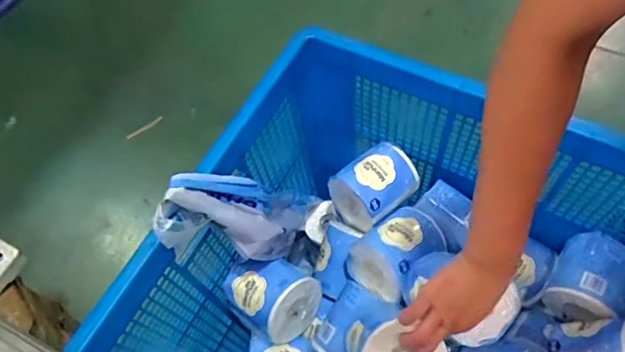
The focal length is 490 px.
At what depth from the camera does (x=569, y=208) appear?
68.7 centimetres

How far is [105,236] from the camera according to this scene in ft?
3.74

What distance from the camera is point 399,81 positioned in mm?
650

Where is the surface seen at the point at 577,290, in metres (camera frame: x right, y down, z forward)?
(0.366, 0.157, 0.654)

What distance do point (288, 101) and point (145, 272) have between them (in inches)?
11.76

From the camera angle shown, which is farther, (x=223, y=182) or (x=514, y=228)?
(x=223, y=182)

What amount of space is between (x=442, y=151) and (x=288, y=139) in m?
0.24

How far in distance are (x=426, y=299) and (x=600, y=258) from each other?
0.33 metres

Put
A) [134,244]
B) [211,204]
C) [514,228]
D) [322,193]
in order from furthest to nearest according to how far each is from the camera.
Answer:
[134,244], [322,193], [211,204], [514,228]

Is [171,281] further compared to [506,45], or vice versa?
[171,281]

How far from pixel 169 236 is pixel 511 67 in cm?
38.5

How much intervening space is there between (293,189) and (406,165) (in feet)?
0.62

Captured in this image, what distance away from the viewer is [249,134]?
2.107 ft

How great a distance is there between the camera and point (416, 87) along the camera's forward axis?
0.65 metres

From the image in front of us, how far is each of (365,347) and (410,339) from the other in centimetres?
7.2

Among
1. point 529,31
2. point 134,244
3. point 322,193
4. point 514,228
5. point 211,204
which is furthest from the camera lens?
point 134,244

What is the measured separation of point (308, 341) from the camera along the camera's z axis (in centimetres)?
74.0

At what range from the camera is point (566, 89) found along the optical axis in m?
0.38

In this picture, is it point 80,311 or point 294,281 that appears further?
point 80,311

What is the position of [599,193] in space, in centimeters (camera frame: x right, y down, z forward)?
(37.9, 2.2, 62.9)

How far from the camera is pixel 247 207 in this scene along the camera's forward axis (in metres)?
0.62

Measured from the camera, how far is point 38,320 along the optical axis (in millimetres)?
851

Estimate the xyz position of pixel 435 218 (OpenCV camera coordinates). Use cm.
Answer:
(18.2, 6.3, 72.0)
